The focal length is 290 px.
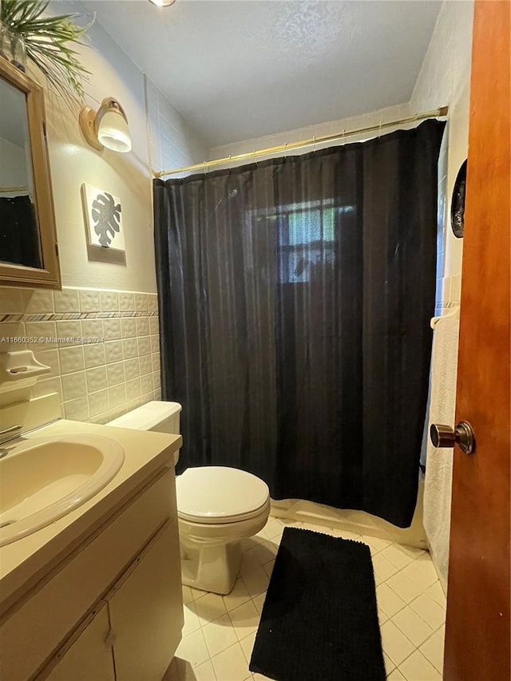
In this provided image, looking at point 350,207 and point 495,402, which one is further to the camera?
point 350,207

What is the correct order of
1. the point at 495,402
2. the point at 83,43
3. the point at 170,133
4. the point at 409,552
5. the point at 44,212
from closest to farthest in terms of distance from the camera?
the point at 495,402 < the point at 44,212 < the point at 83,43 < the point at 409,552 < the point at 170,133

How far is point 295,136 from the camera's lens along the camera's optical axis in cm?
201

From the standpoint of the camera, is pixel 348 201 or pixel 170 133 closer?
pixel 348 201

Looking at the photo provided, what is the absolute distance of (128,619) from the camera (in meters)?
0.69

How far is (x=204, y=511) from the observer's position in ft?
3.63

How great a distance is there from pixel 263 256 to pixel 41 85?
1059mm

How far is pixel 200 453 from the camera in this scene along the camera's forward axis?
1.76 meters

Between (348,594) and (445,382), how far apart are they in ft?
3.22

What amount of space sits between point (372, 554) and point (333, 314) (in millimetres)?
1194

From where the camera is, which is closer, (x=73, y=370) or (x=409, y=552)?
(x=73, y=370)

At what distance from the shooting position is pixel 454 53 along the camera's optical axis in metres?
1.09

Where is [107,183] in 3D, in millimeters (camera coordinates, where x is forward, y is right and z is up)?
(1324, -684, 727)

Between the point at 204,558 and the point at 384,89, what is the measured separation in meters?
2.59

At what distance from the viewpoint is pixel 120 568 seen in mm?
669

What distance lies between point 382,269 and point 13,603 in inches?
58.6

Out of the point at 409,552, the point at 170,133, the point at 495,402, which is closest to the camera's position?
the point at 495,402

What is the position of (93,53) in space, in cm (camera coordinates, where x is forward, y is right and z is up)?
(123, -69, 123)

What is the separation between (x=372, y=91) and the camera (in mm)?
1659

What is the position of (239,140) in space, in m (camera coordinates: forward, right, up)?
(2.12, -0.12, 1.48)

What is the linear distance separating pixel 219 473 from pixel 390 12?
7.04 feet

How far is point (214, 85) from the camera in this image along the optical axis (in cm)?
159

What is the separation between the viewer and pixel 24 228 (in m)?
0.94
